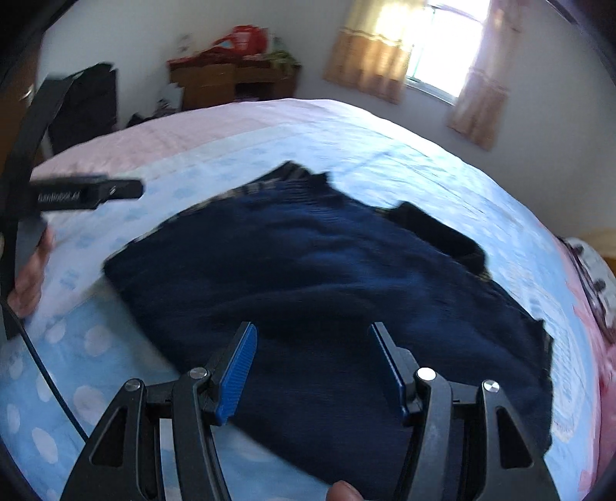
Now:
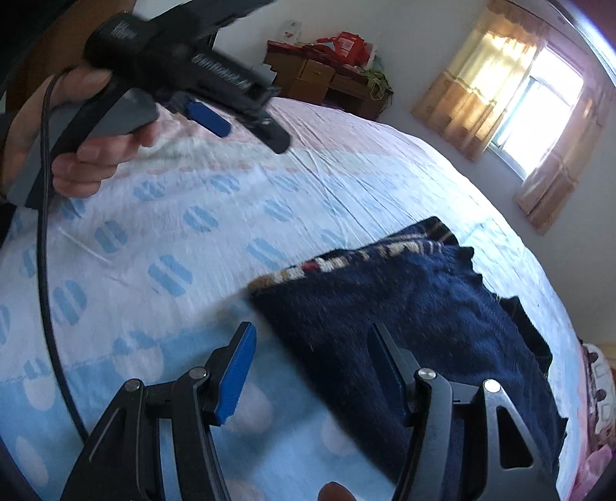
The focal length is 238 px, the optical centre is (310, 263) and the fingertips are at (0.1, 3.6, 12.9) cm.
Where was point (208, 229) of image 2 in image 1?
[89, 245]
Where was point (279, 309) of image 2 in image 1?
[124, 281]
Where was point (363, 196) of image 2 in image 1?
[221, 172]
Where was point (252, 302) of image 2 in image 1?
[108, 278]
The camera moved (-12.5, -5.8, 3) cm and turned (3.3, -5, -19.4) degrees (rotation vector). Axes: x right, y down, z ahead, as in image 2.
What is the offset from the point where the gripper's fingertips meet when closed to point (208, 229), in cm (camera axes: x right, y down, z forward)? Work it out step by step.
In image 1: (89, 245)
Lens distortion: too large to triangulate
Estimated depth ≈ 15.8 cm
Right of the camera ≈ -7.3 cm
Down from the camera ≈ -2.4 cm
From the fingertips = (right, down, depth) − fingertips = (-7.3, -2.4, 15.8) − (0.1, 3.6, 12.9) = (-7.4, -6.0, 2.9) cm
Between the fingers? no
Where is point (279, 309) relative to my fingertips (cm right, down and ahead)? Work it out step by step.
In image 1: (124, 281)
Lens distortion: too large to triangulate
Estimated depth ≈ 13.1 cm
Right of the camera = (x − centre x) × depth / focal length = (279 − 310) × 13.1 / 238 = -1.7 cm
Down from the camera = (y − centre y) × depth / focal length = (309 − 263) × 13.1 / 238 = 2.5 cm
From the fingertips = (right, down, depth) − fingertips = (-1.7, 2.5, 13.1) − (0.1, 3.6, 12.9) = (-1.8, -1.1, 0.2) cm
Between the fingers? yes
